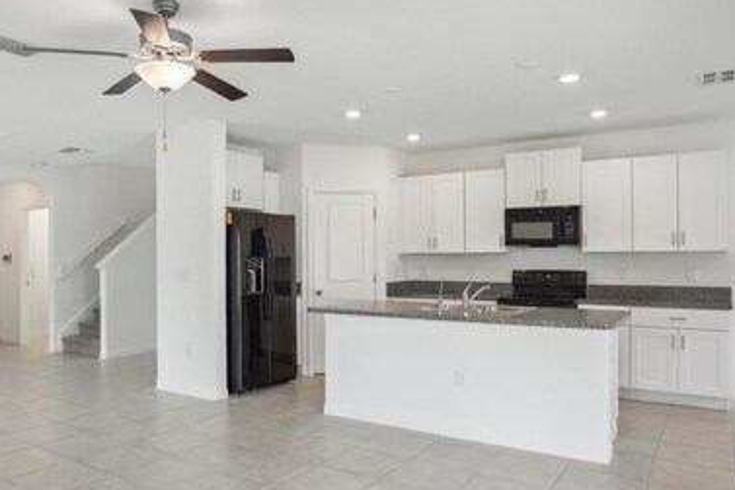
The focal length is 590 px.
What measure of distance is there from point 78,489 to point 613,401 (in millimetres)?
3489

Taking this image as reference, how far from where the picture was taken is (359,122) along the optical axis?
549 cm

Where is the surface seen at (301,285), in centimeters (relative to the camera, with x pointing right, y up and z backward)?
(-75, -46, -644)

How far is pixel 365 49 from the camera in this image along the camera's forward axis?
3.61 meters

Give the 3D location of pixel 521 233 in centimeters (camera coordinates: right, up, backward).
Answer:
(153, 11, -620)

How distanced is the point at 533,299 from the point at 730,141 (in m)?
2.24

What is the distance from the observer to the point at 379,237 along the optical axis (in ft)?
21.9

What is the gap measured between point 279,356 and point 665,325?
3.56m

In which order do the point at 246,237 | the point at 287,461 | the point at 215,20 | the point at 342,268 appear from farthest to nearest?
1. the point at 342,268
2. the point at 246,237
3. the point at 287,461
4. the point at 215,20

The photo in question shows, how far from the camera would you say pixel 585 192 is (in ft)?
19.9

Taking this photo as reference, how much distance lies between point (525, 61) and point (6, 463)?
4.20 m

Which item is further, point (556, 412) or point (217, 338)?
point (217, 338)

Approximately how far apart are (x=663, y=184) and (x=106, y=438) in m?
5.26

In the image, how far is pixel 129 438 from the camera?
13.5 ft

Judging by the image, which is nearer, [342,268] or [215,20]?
[215,20]

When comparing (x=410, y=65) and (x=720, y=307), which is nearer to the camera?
(x=410, y=65)

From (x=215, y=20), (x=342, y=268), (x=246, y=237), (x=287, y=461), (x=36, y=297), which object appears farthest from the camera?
(x=36, y=297)

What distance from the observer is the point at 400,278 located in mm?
7077

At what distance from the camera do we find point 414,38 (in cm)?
346

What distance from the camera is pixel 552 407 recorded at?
4.01m

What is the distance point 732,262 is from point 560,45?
3.32m

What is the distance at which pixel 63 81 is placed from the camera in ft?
13.0

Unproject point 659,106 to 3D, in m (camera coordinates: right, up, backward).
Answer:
(2.40, 1.14, -5.25)
